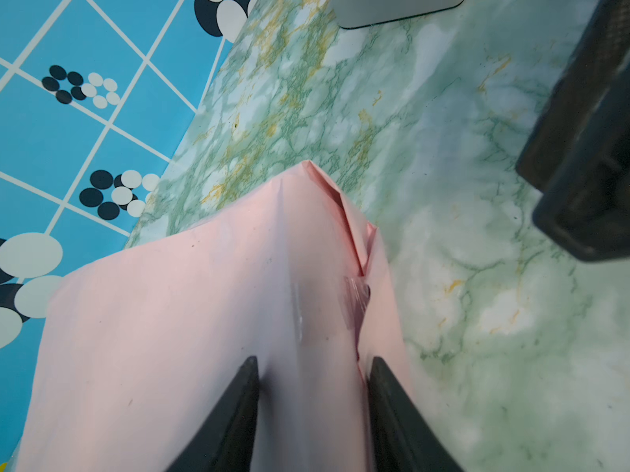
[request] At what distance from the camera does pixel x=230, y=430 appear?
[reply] 6.6 centimeters
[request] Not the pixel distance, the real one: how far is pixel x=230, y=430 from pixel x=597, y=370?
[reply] 13.6 centimeters
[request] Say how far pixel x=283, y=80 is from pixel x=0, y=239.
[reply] 36.8 centimeters
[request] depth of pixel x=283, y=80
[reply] 27.5 centimeters
